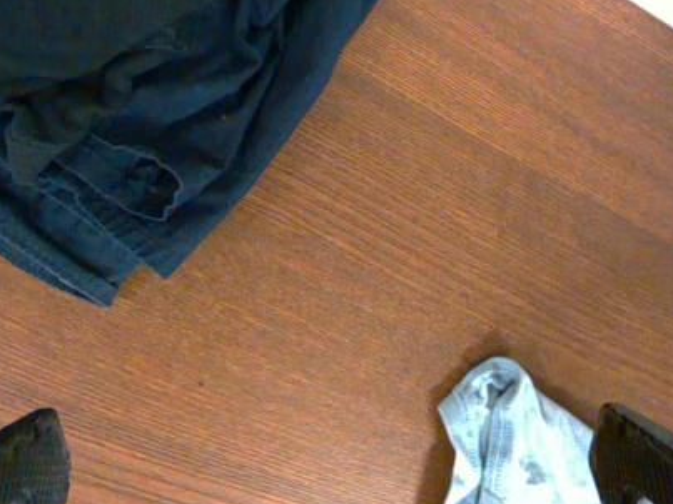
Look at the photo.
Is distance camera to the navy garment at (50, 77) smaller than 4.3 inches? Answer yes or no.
No.
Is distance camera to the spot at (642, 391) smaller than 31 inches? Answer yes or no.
Yes.
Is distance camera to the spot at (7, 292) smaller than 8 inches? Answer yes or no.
No.
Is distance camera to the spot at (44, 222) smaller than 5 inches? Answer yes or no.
No.
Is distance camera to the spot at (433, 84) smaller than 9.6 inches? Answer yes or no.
No.
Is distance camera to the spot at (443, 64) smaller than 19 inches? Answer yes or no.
Yes.
